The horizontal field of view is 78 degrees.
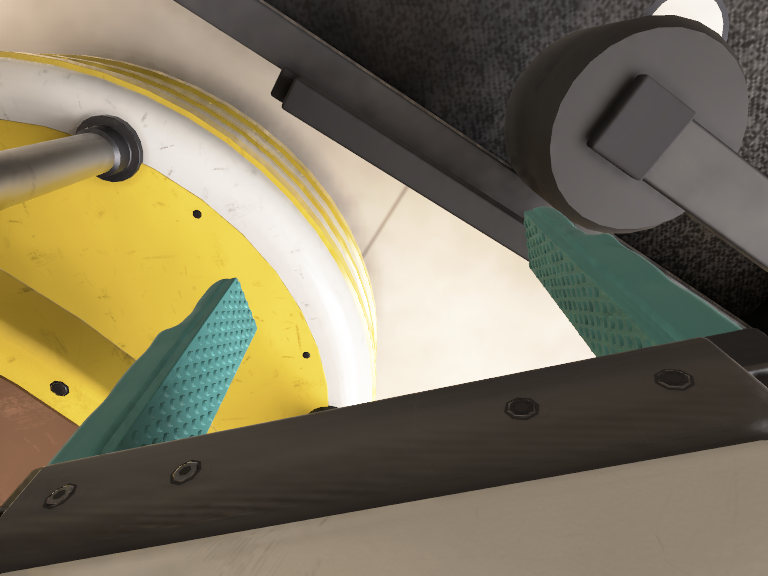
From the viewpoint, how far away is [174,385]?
0.418 feet

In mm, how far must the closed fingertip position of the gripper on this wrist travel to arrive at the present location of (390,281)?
432

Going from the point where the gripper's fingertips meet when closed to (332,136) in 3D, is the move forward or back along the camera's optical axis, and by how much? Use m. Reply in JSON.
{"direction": "forward", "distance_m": 0.108}

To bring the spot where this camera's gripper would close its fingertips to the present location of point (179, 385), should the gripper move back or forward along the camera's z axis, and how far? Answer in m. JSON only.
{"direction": "back", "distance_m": 0.057}

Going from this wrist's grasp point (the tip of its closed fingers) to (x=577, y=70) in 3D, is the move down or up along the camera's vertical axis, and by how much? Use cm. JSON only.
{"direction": "up", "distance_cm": 10.2}

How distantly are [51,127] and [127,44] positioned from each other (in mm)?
210

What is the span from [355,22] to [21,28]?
1.230ft

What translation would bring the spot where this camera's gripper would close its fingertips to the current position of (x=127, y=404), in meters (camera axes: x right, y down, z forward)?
(-0.061, 0.034, -0.071)

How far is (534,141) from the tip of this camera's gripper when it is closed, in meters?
0.131

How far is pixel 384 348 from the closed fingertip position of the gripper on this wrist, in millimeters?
483

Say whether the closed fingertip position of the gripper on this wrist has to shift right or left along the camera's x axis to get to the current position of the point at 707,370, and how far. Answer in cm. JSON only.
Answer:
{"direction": "right", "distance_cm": 4.4}

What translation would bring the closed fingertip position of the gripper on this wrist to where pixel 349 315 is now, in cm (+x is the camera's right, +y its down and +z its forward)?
(-3.1, 3.0, 24.2)

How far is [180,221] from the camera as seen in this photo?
0.377 meters

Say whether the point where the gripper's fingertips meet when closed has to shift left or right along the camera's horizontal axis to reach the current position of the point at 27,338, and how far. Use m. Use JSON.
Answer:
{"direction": "left", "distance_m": 0.109}

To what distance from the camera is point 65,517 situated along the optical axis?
0.227 feet

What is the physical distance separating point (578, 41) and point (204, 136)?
0.268m

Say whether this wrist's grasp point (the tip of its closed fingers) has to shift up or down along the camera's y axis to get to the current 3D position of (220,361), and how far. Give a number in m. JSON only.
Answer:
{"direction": "down", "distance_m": 0.030}

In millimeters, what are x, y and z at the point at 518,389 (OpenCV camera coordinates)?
(20, 15, 71)

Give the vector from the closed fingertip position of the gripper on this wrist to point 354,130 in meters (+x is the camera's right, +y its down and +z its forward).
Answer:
(-0.018, -0.090, 0.106)

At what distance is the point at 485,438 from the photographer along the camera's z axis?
0.064 metres
